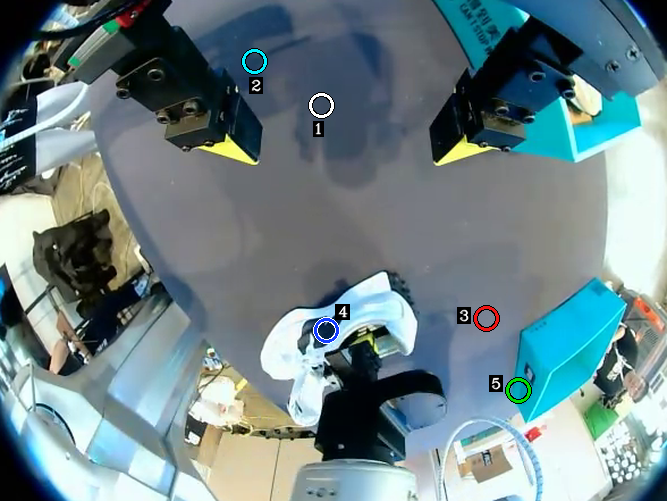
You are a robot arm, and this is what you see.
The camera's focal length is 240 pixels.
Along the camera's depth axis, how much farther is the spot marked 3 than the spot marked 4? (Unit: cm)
6.5
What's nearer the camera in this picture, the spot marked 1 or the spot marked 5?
spot marked 1
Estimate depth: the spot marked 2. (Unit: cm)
23.7
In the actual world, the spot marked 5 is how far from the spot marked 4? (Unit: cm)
64.1
